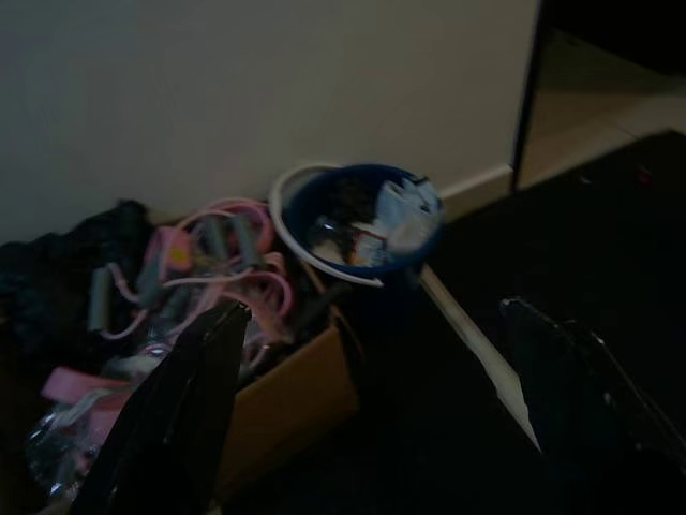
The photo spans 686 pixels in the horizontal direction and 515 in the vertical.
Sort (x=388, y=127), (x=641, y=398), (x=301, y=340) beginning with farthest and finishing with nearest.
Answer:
(x=388, y=127) → (x=301, y=340) → (x=641, y=398)

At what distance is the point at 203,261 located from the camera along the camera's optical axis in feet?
2.199

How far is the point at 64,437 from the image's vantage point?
0.523m

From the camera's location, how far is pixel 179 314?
2.122ft

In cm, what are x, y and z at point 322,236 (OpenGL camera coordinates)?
(-4.8, 3.2, -84.4)

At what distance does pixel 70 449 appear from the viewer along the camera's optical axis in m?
0.513

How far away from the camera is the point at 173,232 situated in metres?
0.665

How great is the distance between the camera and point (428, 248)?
0.759m

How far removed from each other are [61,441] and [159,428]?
588mm

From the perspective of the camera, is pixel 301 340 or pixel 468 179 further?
pixel 468 179

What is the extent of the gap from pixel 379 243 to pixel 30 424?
599 millimetres

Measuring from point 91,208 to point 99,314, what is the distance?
21.1 centimetres

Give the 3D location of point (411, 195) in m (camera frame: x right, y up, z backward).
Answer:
(0.120, 0.108, -0.824)

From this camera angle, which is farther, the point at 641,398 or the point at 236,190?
the point at 236,190

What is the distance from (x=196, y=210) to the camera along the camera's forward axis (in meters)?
0.842

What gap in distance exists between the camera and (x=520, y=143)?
107.3 cm

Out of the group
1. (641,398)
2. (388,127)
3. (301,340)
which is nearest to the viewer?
(641,398)

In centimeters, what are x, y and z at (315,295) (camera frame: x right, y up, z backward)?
(-4.9, -6.6, -68.7)

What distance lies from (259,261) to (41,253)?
0.348m

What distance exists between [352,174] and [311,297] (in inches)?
11.85

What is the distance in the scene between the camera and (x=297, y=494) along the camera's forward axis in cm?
79.6

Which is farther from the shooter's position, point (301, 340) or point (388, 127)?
point (388, 127)

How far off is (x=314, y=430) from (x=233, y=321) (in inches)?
30.52
